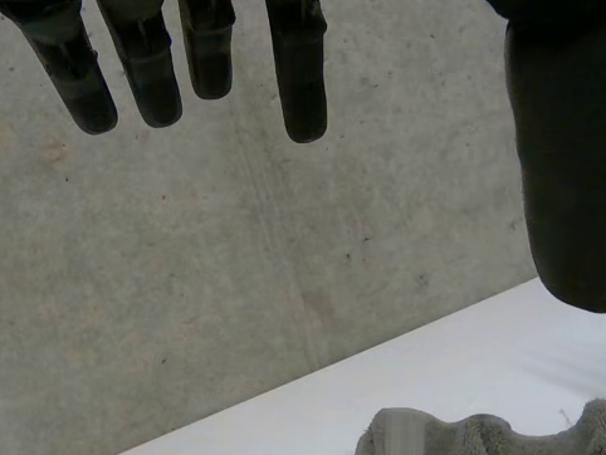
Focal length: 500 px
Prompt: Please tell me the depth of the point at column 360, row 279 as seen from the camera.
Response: 30.3 inches

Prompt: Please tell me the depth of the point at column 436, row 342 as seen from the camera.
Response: 28.5 inches

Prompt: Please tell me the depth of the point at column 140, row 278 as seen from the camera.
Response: 26.4 inches

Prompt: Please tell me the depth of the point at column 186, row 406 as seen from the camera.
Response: 27.2 inches

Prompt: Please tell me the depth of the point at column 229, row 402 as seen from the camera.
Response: 27.9 inches

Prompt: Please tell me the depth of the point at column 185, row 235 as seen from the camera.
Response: 27.1 inches

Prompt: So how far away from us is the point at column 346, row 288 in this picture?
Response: 30.0 inches

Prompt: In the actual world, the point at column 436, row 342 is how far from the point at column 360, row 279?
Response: 5.9 inches

